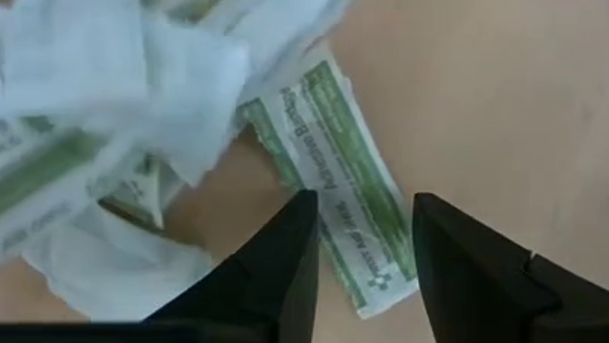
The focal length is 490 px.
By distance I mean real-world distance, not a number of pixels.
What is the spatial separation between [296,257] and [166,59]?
0.144 ft

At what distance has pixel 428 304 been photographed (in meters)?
0.10

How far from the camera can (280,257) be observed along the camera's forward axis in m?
0.07

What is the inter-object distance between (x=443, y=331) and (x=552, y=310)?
3.2 cm

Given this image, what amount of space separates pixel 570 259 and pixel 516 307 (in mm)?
65

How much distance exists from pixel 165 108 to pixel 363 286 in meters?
0.06

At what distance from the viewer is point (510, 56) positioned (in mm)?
108

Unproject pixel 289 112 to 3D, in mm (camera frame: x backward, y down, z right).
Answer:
(-102, -12, -3)

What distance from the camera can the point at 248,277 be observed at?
7.0 centimetres

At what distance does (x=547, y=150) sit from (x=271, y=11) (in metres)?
0.07

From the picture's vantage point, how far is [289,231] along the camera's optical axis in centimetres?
8.5

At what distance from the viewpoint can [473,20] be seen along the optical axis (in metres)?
0.11

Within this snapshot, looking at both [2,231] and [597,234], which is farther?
[597,234]

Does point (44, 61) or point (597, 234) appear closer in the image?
point (44, 61)

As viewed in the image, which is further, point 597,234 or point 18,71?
point 597,234

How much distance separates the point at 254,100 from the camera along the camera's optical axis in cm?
10.0

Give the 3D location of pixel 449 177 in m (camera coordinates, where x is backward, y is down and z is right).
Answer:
(-0.110, 0.001, 0.033)

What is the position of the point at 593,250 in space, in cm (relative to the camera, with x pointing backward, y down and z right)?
(-11.5, 1.9, 6.9)

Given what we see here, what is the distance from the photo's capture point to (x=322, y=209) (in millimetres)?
106

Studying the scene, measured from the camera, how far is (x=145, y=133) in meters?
0.09

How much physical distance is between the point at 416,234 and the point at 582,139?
48 mm
